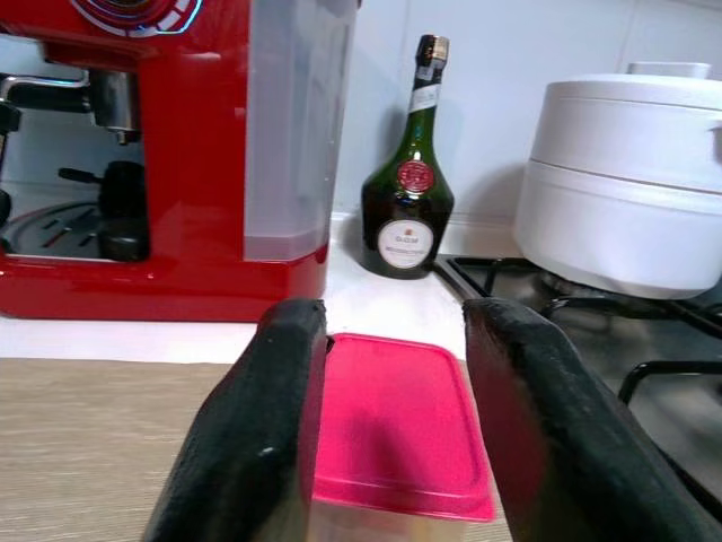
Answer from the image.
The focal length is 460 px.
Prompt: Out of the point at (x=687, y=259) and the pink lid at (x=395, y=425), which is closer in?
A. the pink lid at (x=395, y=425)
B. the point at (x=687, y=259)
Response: A

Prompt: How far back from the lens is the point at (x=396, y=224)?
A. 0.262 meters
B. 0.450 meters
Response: B

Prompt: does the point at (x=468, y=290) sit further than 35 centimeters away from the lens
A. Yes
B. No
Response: A

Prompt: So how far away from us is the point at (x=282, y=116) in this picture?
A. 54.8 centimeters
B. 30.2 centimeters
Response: B

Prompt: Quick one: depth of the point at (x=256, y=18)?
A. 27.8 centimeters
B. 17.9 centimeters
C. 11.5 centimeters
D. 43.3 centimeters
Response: A

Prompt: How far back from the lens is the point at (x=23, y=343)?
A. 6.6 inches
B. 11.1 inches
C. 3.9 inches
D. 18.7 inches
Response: B

